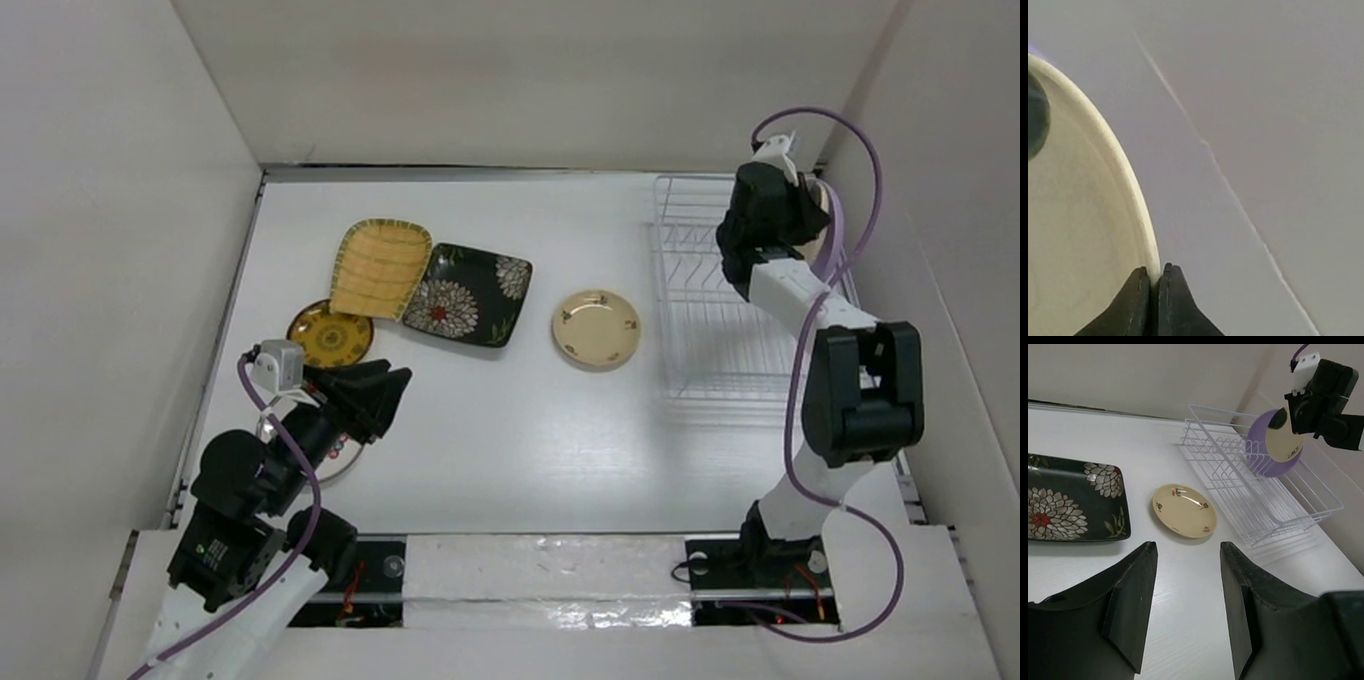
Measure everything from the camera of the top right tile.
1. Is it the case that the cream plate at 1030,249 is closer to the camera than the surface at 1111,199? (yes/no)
No
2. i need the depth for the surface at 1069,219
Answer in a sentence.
The surface at 1069,219 sits about 176 mm away.
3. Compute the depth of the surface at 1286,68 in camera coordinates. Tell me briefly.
About 300 mm.
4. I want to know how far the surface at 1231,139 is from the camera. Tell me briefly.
334 mm or so.
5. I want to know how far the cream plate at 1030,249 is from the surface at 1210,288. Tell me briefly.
215 mm or so.
